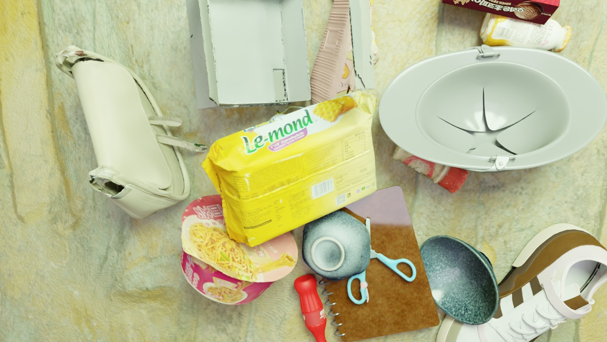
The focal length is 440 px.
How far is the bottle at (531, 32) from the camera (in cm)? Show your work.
Edges: (481, 28), (570, 36)
Actual span ≈ 12.3 cm
Apparent span = √((570 - 481)² + (36 - 28)²) = 89 px
Distance from the camera = focal length · actual span / apparent span = 440 · 12.3 / 89 = 60.8 cm
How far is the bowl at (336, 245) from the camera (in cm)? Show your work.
Edges: (336, 210), (336, 280)
Actual span ≈ 10.3 cm
Apparent span = 280 - 210 = 70 px
Distance from the camera = focal length · actual span / apparent span = 440 · 10.3 / 70 = 64.7 cm
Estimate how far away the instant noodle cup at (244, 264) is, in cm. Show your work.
Edges: (181, 251), (297, 251)
Actual span ≈ 17.2 cm
Apparent span = 297 - 181 = 116 px
Distance from the camera = focal length · actual span / apparent span = 440 · 17.2 / 116 = 65.2 cm
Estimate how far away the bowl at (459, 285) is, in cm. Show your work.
Edges: (448, 236), (473, 325)
Actual span ≈ 13.7 cm
Apparent span = √((473 - 448)² + (325 - 236)²) = 92 px
Distance from the camera = focal length · actual span / apparent span = 440 · 13.7 / 92 = 65.5 cm
